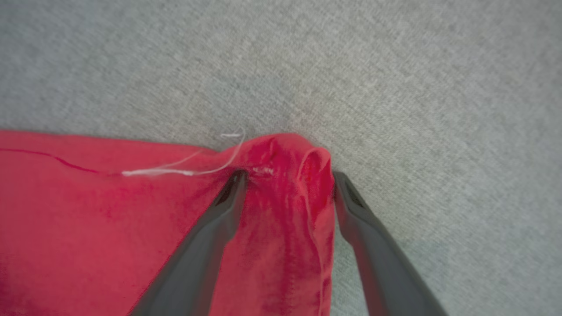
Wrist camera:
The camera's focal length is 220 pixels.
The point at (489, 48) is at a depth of 90 mm.
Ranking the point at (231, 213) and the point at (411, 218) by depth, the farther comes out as the point at (411, 218).
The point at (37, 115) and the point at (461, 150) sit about 193 mm from each other.
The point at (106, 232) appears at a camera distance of 98 mm.
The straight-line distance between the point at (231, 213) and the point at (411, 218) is 85 mm.
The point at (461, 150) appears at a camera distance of 97 mm.
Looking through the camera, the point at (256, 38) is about 86 mm away.
